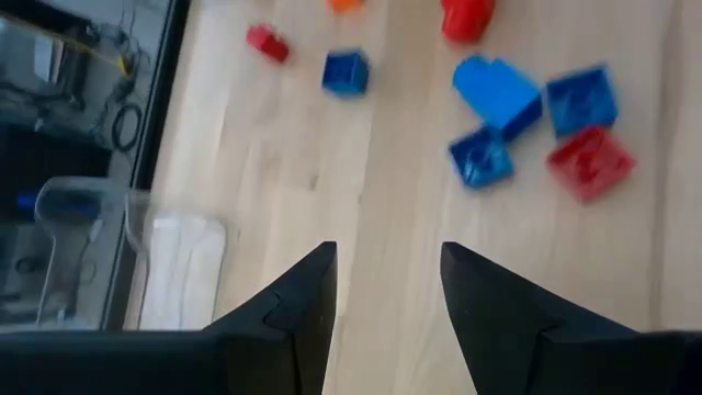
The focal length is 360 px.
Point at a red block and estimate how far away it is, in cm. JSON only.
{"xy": [590, 164], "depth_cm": 20.0}
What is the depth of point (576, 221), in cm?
21.6
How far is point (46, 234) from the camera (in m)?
2.222
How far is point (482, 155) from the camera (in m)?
0.231
